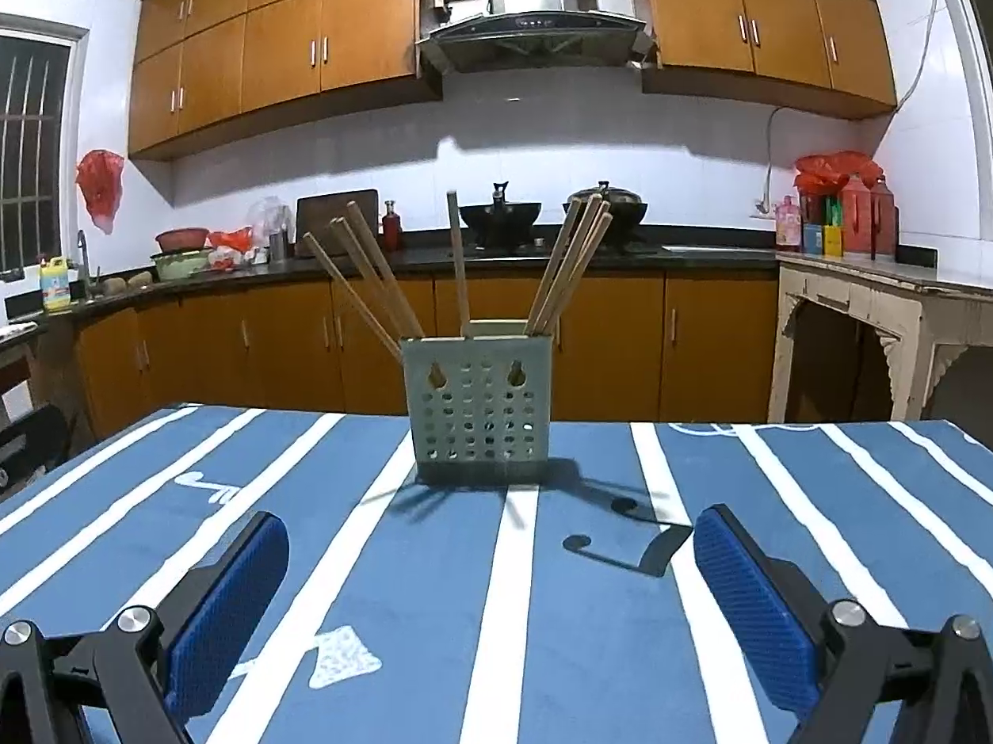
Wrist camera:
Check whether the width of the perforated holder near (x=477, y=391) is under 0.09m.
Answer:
no
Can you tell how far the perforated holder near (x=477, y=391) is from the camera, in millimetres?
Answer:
439mm
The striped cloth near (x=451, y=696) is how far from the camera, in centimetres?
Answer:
23cm
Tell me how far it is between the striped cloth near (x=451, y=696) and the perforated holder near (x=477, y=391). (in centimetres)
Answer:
27cm
